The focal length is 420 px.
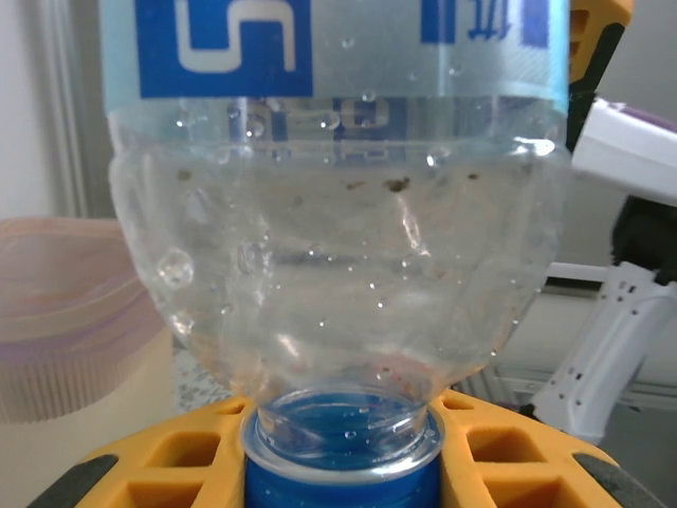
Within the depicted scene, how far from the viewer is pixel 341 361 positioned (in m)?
0.063

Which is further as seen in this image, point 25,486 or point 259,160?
point 25,486

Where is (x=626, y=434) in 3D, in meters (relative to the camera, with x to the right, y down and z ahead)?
(0.470, 0.289, 0.662)

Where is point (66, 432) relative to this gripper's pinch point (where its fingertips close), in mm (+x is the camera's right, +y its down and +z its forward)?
(-239, 122, 271)

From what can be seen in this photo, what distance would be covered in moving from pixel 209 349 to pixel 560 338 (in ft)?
3.039

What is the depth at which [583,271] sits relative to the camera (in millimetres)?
772

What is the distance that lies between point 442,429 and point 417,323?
0.022m

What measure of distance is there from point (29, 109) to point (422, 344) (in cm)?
85.2

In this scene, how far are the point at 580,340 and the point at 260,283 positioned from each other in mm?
469

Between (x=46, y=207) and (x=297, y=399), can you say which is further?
(x=46, y=207)

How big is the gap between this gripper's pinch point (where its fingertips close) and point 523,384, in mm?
791

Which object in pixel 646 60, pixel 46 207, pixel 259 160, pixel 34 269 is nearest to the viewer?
pixel 259 160

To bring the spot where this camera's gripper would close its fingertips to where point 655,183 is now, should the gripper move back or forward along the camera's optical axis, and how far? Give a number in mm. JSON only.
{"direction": "forward", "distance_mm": 245}

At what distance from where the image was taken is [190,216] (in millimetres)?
61

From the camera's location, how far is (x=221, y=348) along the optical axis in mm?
65

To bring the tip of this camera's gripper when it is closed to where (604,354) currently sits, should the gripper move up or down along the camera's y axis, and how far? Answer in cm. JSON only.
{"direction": "down", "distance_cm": 6.5}

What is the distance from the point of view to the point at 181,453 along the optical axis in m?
0.068

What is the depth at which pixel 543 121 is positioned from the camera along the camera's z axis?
0.062 m

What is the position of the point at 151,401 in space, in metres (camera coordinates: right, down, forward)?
(-0.204, 0.165, 0.462)

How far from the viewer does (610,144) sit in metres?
0.311

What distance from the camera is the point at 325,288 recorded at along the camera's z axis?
0.061 metres

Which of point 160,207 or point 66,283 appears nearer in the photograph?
point 160,207

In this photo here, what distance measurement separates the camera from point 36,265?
52.8cm

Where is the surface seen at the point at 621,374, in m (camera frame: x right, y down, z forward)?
(0.286, 0.119, 0.410)

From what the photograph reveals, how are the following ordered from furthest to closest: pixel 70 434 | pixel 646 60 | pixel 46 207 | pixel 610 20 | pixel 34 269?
1. pixel 46 207
2. pixel 646 60
3. pixel 34 269
4. pixel 70 434
5. pixel 610 20

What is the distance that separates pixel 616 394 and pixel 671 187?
0.211 meters

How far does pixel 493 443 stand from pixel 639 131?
34.5cm
